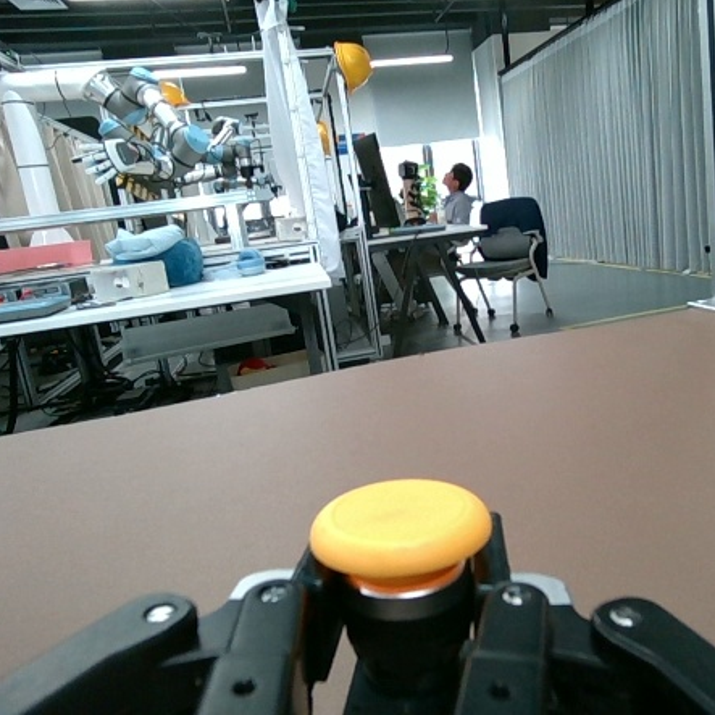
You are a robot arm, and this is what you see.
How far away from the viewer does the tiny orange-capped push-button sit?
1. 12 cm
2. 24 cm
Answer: 1
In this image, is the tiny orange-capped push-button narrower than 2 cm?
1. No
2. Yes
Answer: 1
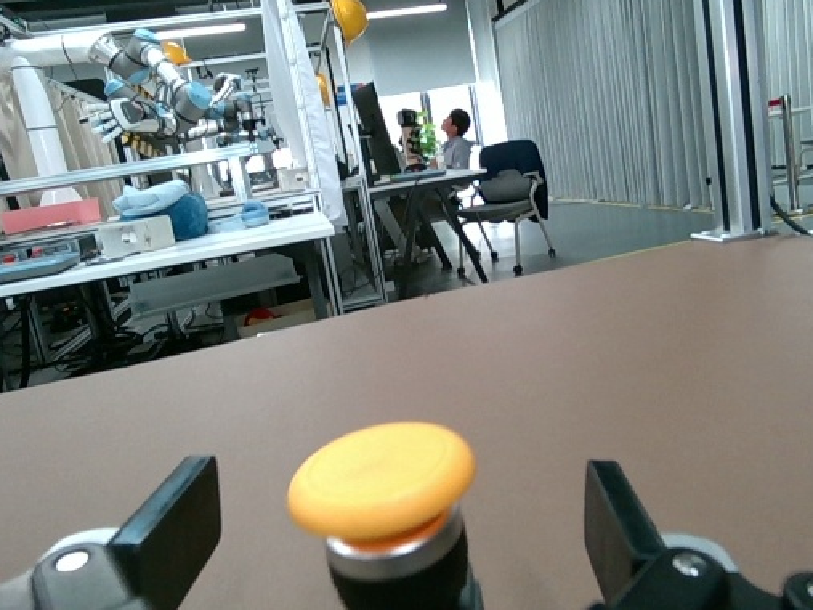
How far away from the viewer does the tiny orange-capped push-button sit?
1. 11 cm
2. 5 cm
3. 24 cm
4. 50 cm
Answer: 1
